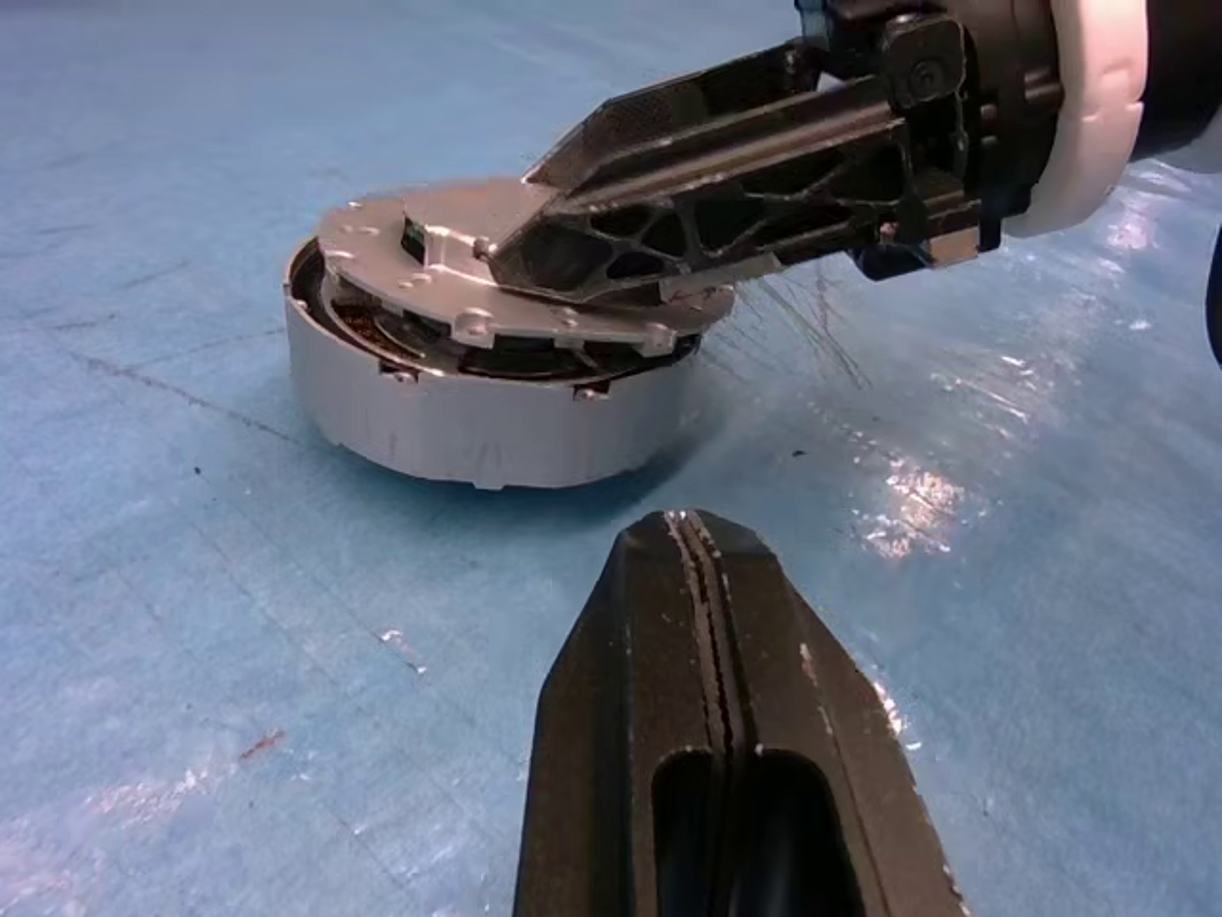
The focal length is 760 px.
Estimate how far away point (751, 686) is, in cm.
6.5
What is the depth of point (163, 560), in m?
0.15
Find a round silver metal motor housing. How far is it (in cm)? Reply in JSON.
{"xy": [447, 377], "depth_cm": 14.0}
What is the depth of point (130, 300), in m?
0.21
